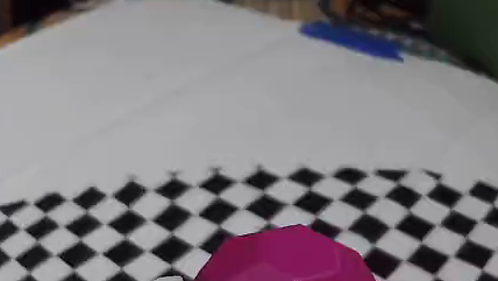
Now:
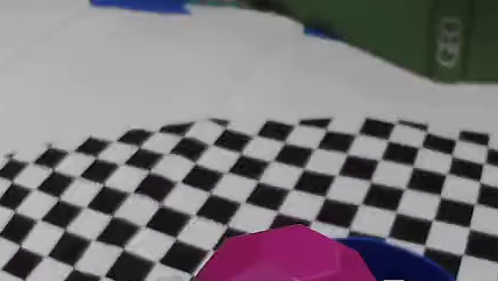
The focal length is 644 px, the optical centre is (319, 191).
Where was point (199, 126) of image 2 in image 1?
[413, 175]
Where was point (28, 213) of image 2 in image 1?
[233, 231]
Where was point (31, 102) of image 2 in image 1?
[240, 120]
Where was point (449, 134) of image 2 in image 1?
out of view
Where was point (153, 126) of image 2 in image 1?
[364, 167]
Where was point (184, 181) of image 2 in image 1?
[397, 227]
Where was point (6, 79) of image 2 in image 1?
[211, 92]
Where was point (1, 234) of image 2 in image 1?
[201, 247]
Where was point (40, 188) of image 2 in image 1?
[248, 208]
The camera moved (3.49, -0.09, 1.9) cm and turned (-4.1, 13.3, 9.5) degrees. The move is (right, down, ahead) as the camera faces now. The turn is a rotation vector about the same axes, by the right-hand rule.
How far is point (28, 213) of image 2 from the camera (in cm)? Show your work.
Match in image 1: (233, 231)
Lens distortion: too large to triangulate
Estimated depth ≈ 32.8 cm
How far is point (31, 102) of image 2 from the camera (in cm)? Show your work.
Match in image 1: (240, 120)
Lens distortion: too large to triangulate
Estimated depth ≈ 42.0 cm
